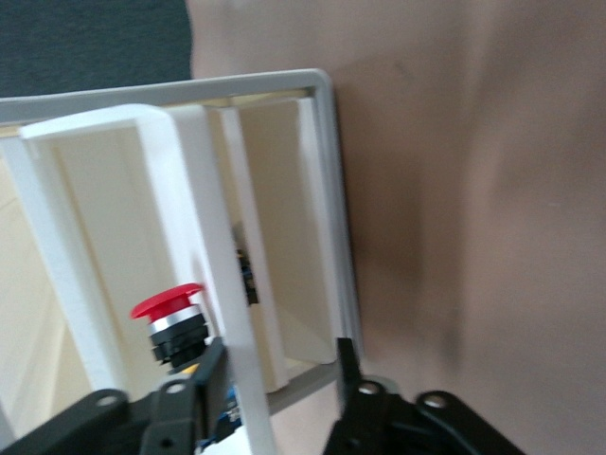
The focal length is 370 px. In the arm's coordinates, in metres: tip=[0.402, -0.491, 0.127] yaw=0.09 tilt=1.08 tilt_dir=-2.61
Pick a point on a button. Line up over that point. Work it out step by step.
Button: pixel (175, 321)
Spot straight below the gripper: (282, 370)
Gap right in the picture ≈ -0.032 m
Gap up in the picture ≈ 0.020 m
Picture right, in the arm's axes = (cos(yaw), sin(yaw)) = (cos(0.09), sin(0.09)) = (0.996, 0.090)
Picture up, in the arm's axes = (-sin(yaw), cos(yaw)) = (-0.090, 0.996)
Move = gap right × picture right + gap up × picture up = -0.032 × (0.996, 0.090) + 0.020 × (-0.090, 0.996) = (-0.034, 0.017) m
Target = tip + move = (0.402, -0.491) + (-0.034, 0.017) = (0.368, -0.474) m
Length of the move = √((-0.034)² + 0.017²) = 0.038 m
Lined up before moving (within 0.02 m)? 0.038 ≥ 0.02, so no
